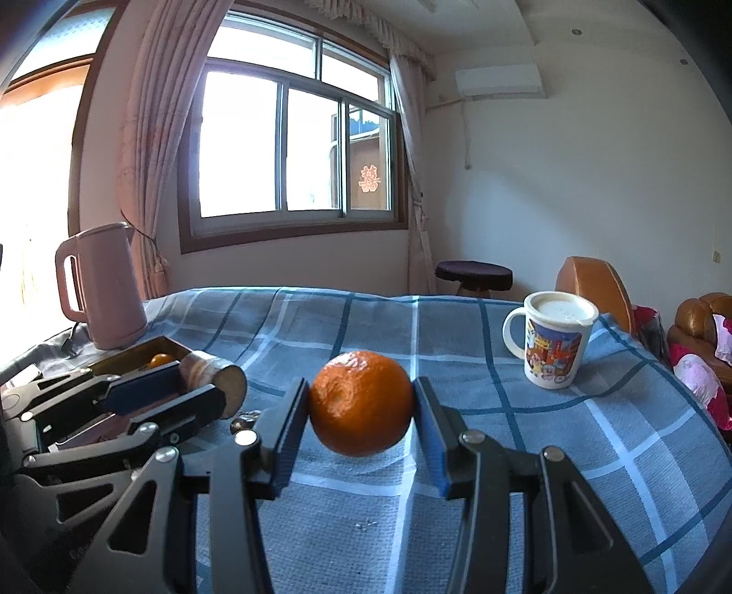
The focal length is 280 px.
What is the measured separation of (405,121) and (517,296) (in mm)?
1798

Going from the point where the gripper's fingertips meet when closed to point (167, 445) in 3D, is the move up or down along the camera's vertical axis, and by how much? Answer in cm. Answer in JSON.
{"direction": "down", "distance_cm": 1.8}

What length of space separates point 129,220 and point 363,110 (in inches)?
73.34

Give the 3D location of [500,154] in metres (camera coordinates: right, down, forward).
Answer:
(1.240, -1.369, 1.906)

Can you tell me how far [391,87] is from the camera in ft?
6.272

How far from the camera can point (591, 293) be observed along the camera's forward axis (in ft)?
2.821

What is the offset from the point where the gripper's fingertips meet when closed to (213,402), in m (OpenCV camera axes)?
(-0.071, 0.007, -0.011)

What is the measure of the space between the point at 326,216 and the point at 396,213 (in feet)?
2.564

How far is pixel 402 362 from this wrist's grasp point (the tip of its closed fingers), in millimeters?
228

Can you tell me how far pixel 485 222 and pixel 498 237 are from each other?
0.179m

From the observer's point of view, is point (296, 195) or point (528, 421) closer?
point (528, 421)

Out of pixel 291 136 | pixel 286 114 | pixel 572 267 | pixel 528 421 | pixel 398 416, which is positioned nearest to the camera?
pixel 398 416

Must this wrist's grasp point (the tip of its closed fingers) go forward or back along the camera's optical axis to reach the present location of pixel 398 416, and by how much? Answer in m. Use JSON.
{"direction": "back", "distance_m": 0.029}

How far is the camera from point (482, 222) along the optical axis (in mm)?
2228

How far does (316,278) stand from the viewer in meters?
1.746

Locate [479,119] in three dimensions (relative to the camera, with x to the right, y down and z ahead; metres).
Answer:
(1.098, -1.732, 1.894)

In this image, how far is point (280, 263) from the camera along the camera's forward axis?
1520 millimetres

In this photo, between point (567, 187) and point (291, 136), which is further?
point (567, 187)

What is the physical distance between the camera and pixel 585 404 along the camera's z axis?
0.717 ft

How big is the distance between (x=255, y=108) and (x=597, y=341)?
1.787 metres

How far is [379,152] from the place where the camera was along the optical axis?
2.137 meters

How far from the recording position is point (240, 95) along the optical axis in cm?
111.2

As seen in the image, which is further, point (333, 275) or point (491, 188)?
point (491, 188)

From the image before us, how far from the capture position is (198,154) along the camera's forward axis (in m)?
1.014

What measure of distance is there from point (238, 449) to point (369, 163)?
2383 millimetres

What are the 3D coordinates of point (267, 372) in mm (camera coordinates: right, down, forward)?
(-111, 74, 328)

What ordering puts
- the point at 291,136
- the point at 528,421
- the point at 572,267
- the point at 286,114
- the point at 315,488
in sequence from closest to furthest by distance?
1. the point at 315,488
2. the point at 528,421
3. the point at 572,267
4. the point at 286,114
5. the point at 291,136
